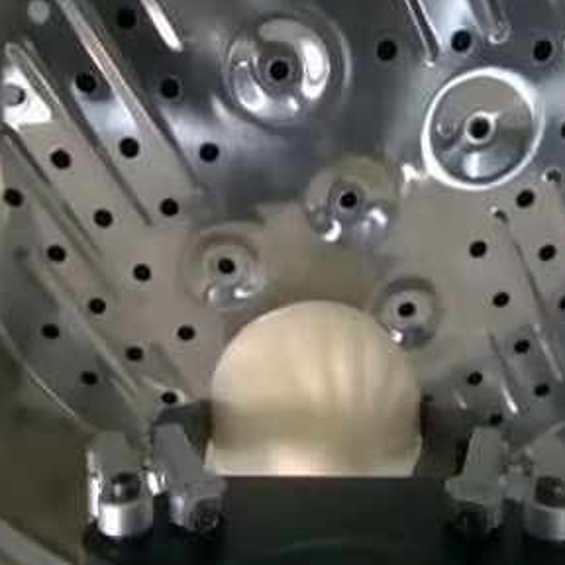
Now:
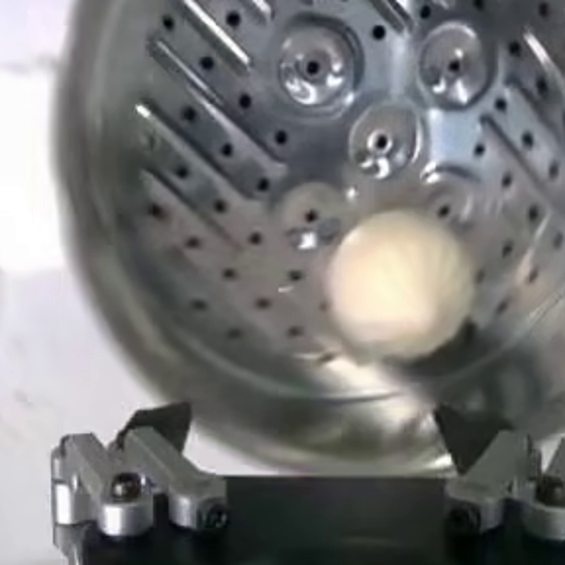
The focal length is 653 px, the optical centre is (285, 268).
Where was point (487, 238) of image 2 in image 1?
[450, 360]
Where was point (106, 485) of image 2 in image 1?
on the gripper
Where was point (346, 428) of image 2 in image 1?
hidden
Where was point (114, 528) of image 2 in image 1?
on the gripper
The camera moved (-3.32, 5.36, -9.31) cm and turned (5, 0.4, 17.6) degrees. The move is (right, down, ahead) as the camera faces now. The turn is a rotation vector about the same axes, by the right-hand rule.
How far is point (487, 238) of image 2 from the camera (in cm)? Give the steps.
Same point in image 1: (450, 360)
Lens distortion: small
Corrected for the turn = (450, 360) rotated by (-5, -0.4, -17.6) degrees = (476, 363)
Shift in y = 363 − 238 = 125 px
Pixels from centre = 363 − 268 = 95 px
Depth = (focal length × move down − pixels from centre × move ahead) ÷ shift = (653 × 5.36 − 95 × (-9.31)) ÷ 125 = (3500.08 − (-884.45)) ÷ 125 = 4384.53 ÷ 125 = 35.1 cm
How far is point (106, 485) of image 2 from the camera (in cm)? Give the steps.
Same point in image 1: it moves with the camera, so can't triangulate
Depth ≈ 14.6 cm
